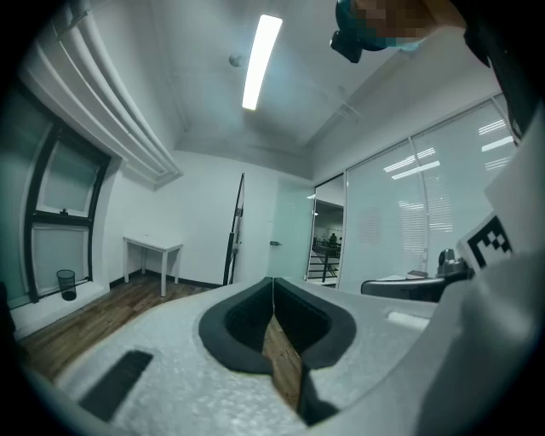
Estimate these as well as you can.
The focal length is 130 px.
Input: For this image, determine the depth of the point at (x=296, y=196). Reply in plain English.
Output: 2.65 m, roughly.
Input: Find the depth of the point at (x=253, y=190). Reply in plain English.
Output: The camera is 2.45 m from the point at (x=253, y=190).
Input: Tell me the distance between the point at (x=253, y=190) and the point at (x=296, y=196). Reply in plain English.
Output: 0.91 m or so.
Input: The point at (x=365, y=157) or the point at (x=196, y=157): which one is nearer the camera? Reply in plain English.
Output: The point at (x=365, y=157) is the nearer one.
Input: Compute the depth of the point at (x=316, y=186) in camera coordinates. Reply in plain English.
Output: Around 2.77 m.
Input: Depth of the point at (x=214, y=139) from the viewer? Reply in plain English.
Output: It's 2.44 m away.
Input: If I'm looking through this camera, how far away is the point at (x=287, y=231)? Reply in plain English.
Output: 2.51 m.
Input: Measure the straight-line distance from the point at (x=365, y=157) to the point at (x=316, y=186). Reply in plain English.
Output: My estimate is 1.30 m.
